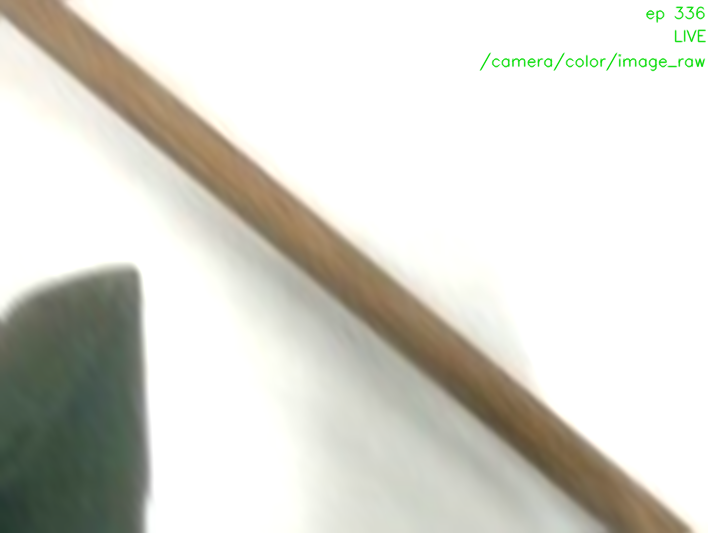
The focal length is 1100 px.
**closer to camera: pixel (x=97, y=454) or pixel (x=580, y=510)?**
pixel (x=97, y=454)

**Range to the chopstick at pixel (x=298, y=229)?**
139 mm

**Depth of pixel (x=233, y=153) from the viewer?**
139 mm

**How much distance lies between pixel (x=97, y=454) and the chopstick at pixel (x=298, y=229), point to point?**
61 mm

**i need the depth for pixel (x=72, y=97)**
139 mm

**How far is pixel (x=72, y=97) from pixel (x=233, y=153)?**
22 mm

